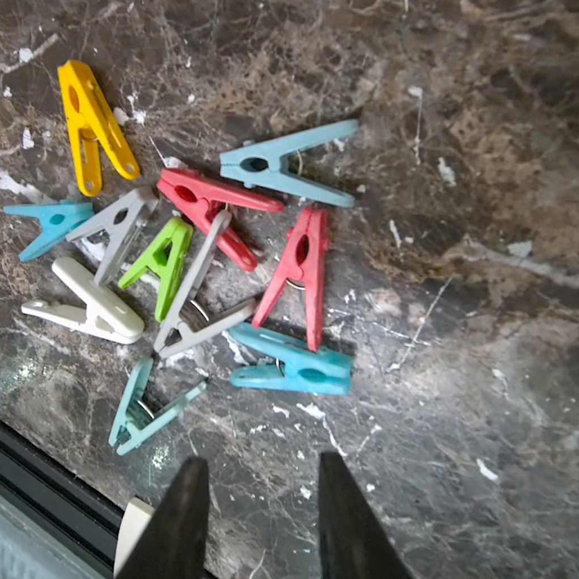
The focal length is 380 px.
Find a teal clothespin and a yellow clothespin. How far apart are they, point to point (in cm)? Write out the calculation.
Teal clothespin: pixel (314, 373), depth: about 16.4 cm
Yellow clothespin: pixel (92, 124), depth: about 17.4 cm
Difference in the image plane: about 14.5 cm
Depth difference = 17.4 - 16.4 = 1.0 cm
Straight-line distance = sqrt(difference in the image plane^2 + depth difference^2) = sqrt(14.5^2 + 1.0^2) = 14.5 cm
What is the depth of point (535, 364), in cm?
14.0
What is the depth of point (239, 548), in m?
0.214
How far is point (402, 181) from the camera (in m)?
0.143
